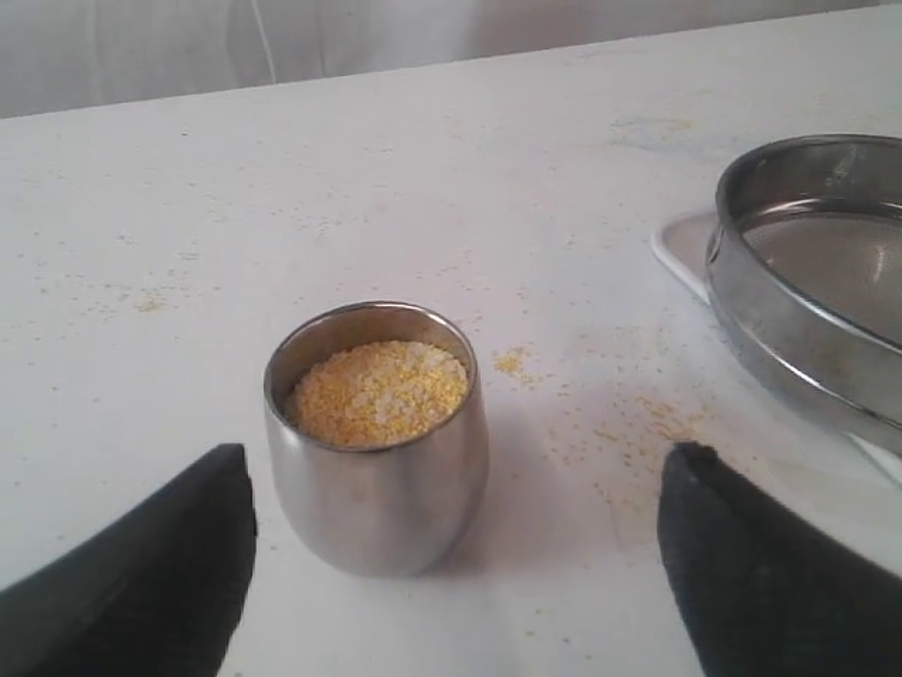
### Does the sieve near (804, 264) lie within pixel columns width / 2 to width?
yes

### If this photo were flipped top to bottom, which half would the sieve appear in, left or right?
right

